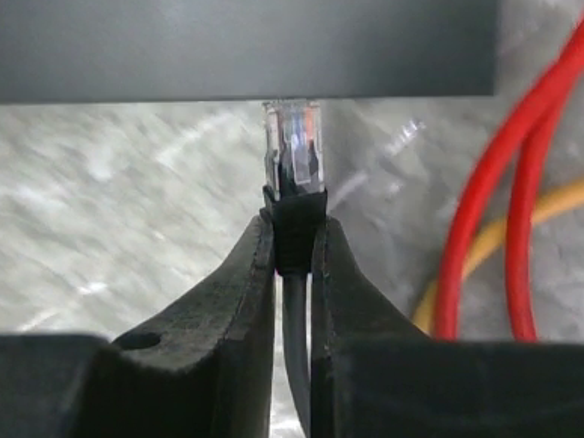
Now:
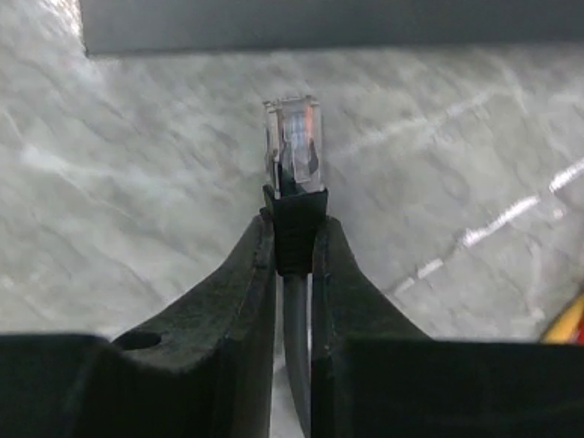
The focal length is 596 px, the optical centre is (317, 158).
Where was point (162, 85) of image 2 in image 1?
[17, 117]
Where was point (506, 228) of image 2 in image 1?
[342, 207]
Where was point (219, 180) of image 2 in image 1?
[82, 188]
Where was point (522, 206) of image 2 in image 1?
[353, 184]
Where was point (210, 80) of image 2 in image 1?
[49, 107]
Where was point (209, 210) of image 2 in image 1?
[83, 213]
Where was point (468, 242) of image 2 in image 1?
hidden
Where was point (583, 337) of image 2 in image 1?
[437, 312]
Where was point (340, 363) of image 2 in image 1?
on the gripper
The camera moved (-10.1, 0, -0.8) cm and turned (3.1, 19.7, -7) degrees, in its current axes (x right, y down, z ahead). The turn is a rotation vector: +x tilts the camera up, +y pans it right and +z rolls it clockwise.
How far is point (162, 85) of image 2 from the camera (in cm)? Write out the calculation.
In image 1: (17, 117)
Lens distortion: small
Without the rotation = (17, 117) rotated by (-3.1, -19.7, 7) degrees = (-298, 81)
Shift in x = -298 - 162 = -460 px
Pixels from centre = -298 - 317 = -615 px
Depth = (focal length × move right - pixels from centre × move ahead) / shift = (596 × (-10.1) - (-615) × (-0.8)) / (-460) = (-6019.6 - 492) / (-460) = -6511.6 / (-460) = 14.2 cm
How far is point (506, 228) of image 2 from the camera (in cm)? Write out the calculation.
In image 1: (342, 207)
Lens distortion: small
Without the rotation = (342, 207) rotated by (-3.1, -19.7, 7) degrees = (123, 233)
Shift in x = 123 - 506 = -383 px
Pixels from centre = 123 - 317 = -194 px
Depth = (focal length × move right - pixels from centre × move ahead) / shift = (596 × (-10.1) - (-194) × (-0.8)) / (-383) = (-6019.6 - 155.2) / (-383) = -6174.8 / (-383) = 16.1 cm
